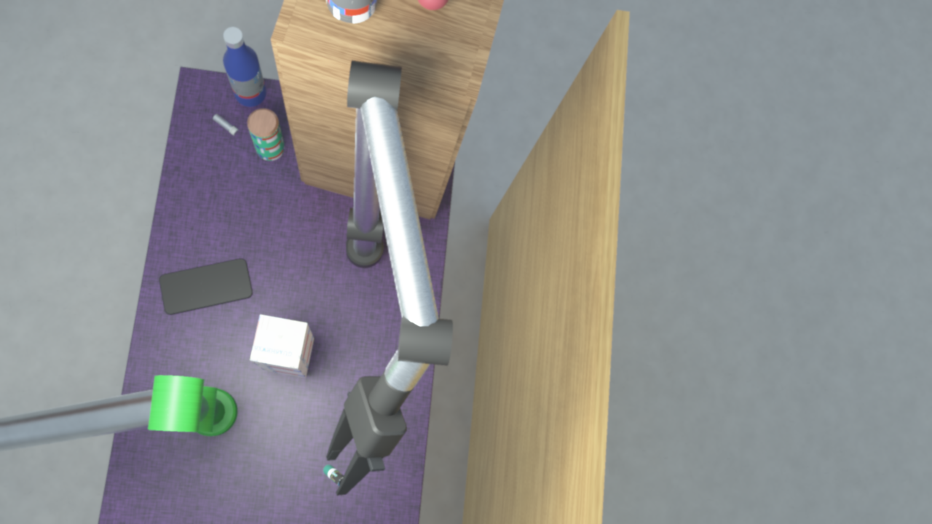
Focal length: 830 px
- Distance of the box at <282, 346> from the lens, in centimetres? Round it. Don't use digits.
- One hundred twenty-nine centimetres.
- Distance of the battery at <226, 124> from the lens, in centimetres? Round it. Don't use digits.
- One hundred fifty-six centimetres.
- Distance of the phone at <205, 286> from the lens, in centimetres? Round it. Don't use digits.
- One hundred fifty centimetres.
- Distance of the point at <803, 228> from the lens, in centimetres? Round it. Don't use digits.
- Two hundred fifty-nine centimetres.
